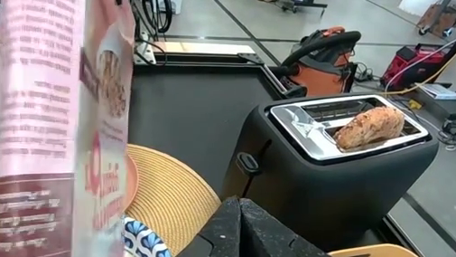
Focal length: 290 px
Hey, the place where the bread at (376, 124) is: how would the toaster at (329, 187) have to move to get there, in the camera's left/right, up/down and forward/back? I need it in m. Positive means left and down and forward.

-0.06, -0.07, 0.02

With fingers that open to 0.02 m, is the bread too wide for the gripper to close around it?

yes

